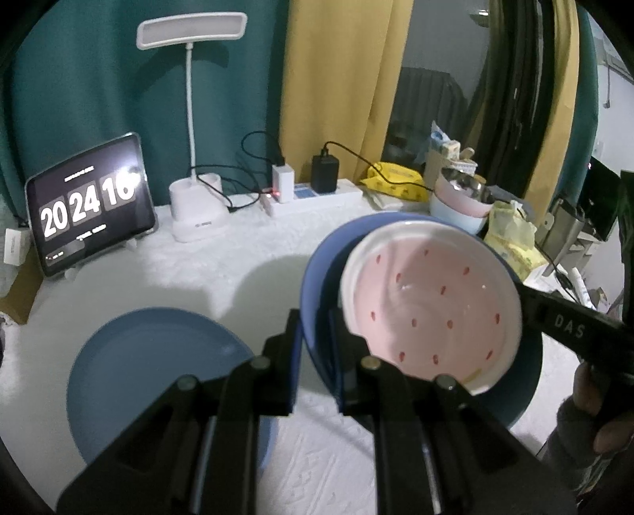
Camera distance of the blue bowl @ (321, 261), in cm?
Depth: 14.0 cm.

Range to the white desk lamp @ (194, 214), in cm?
I'd say 36.6 cm.

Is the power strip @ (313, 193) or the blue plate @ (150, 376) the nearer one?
The blue plate, by the look of it.

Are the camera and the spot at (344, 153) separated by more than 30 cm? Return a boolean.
True

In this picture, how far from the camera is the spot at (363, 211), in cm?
Close to 45.6 cm.

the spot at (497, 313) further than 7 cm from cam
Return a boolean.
True

